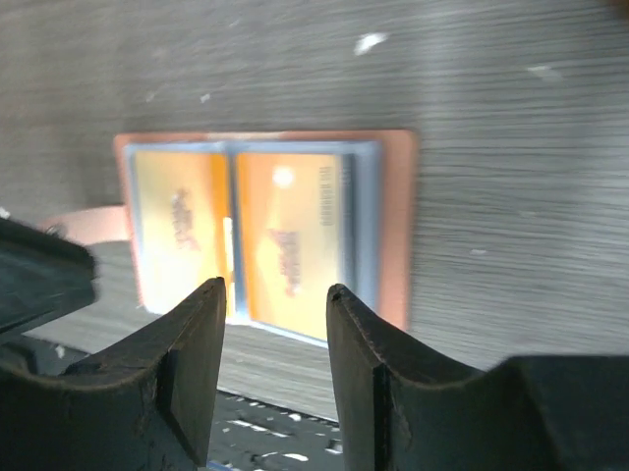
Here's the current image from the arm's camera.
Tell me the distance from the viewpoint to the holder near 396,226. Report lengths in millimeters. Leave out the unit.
191
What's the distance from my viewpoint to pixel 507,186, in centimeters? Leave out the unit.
17.1
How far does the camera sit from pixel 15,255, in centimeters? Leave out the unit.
13.5
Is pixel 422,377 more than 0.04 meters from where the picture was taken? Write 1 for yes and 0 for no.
1
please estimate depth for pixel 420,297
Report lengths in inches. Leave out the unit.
7.7
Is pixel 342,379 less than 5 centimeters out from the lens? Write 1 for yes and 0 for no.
0
